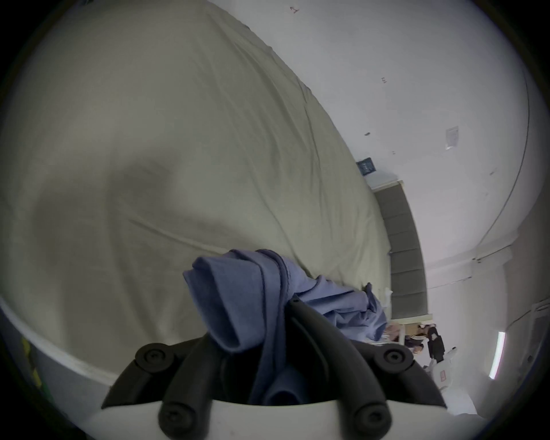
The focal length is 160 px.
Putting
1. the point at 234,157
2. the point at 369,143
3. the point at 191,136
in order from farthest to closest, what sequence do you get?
the point at 369,143 > the point at 234,157 > the point at 191,136

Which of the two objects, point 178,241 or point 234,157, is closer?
point 178,241

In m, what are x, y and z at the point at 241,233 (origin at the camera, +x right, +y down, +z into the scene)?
(-0.036, 0.013, 0.173)

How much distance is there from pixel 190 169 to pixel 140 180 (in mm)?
52

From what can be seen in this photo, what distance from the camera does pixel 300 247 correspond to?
244 mm

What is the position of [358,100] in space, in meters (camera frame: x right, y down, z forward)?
(0.531, -0.763, 0.765)

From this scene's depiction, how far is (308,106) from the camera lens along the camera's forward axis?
49.3 cm

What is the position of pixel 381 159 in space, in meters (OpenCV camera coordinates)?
(0.865, -0.496, 1.085)

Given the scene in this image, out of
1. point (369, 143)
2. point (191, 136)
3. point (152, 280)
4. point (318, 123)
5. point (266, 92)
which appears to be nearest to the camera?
point (152, 280)

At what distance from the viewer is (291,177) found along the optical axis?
27.3 centimetres

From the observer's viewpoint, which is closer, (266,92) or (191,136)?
(191,136)

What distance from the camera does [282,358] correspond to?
67 mm

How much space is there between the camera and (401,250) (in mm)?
980

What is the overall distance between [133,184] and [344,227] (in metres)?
0.43

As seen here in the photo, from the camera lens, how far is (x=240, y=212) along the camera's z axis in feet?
0.59

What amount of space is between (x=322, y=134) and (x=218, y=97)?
41.0 cm

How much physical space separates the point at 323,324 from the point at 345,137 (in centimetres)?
125.3

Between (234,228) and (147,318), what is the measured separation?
0.12 metres

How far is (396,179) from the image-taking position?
1198mm

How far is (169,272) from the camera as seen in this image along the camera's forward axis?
110mm

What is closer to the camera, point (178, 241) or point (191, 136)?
point (178, 241)

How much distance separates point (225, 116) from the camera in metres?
0.19
